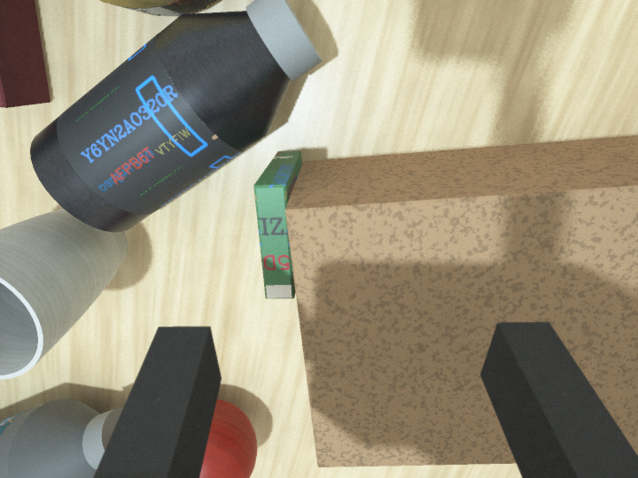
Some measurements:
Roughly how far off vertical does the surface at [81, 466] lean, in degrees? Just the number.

55

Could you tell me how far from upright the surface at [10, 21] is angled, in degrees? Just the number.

0

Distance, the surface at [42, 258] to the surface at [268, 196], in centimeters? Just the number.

9.3

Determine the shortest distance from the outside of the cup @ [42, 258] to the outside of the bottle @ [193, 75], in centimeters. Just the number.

1.7

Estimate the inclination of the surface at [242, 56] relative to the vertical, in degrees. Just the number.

59

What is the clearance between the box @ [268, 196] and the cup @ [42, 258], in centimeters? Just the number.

7.8

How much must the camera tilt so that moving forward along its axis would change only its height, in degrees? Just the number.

23

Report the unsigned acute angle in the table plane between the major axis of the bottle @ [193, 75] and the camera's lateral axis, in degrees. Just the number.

33

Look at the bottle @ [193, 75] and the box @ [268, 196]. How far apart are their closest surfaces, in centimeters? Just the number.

1.0

